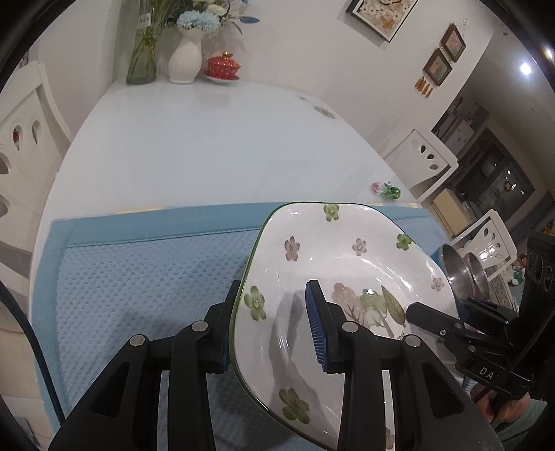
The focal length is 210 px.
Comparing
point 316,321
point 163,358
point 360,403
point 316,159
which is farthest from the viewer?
point 316,159

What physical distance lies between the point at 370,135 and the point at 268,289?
1.268m

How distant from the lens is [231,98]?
0.460m

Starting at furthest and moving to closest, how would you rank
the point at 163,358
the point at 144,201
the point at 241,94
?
1. the point at 241,94
2. the point at 144,201
3. the point at 163,358

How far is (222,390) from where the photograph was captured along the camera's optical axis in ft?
0.408

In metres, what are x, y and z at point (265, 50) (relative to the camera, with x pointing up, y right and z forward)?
(0.611, -0.035, 0.526)

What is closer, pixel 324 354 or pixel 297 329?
pixel 324 354

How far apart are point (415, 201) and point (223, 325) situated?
0.609m

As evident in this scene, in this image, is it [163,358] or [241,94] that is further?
[241,94]

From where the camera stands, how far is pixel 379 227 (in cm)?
16.7

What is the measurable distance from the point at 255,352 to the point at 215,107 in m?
0.468

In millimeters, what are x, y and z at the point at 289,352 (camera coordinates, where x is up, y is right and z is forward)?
(-69, 8, 107)

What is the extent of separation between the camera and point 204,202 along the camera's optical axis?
0.238 meters

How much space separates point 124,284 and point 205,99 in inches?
17.66

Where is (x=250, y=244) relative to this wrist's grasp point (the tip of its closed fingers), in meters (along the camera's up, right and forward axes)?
(0.021, -0.026, 0.089)

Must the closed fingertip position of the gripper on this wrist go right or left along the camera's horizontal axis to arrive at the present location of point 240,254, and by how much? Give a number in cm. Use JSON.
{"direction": "left", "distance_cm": 3.4}

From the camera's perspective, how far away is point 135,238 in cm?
17.3

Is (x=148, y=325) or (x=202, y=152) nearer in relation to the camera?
(x=148, y=325)

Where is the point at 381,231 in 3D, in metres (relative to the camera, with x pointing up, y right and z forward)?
(-0.001, 0.091, 0.168)

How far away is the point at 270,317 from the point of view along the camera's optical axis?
0.360 feet

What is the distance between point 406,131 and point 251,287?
1.342 metres

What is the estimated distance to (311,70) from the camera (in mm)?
644

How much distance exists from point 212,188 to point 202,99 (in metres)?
0.312

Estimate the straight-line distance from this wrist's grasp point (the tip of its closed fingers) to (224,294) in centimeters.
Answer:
7.0

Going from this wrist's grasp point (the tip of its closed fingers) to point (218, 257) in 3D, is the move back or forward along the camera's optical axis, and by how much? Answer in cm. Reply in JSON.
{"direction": "forward", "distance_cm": 6.7}

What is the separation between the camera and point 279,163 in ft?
1.124

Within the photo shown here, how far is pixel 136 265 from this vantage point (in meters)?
0.160
